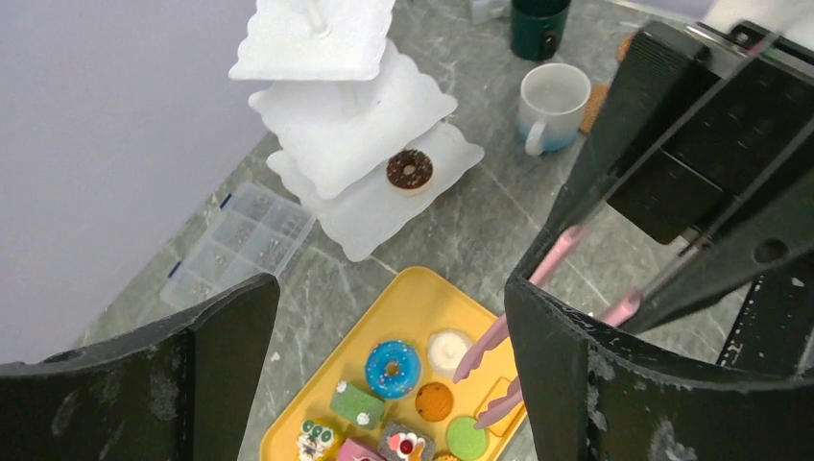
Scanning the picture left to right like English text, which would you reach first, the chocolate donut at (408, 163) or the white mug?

The chocolate donut

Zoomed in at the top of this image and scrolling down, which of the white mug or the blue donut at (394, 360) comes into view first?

The white mug

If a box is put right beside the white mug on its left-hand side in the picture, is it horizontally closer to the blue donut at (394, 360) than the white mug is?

Yes

